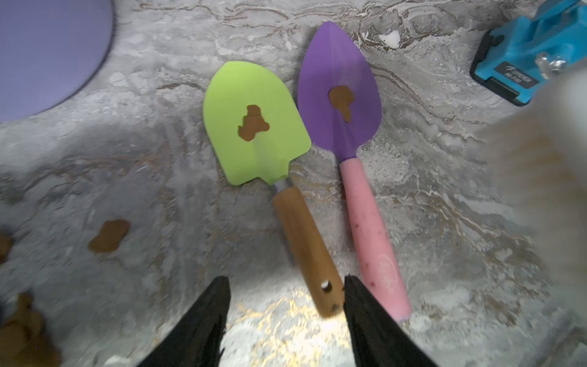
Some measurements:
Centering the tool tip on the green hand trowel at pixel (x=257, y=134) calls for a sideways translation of 2.6 centimeters to the left.
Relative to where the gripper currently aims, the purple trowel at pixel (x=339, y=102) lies 4.4 centimeters to the right and 5.9 centimeters up.
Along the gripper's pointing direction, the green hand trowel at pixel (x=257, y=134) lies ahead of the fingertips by 10.4 centimeters.
